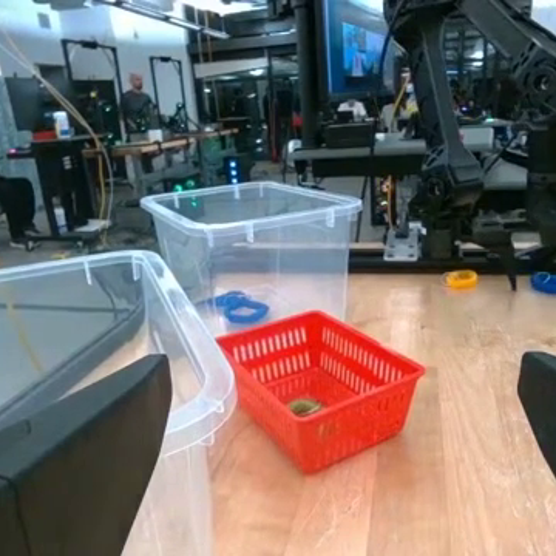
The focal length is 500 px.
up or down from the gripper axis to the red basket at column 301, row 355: Down.
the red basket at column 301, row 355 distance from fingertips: 35 centimeters.
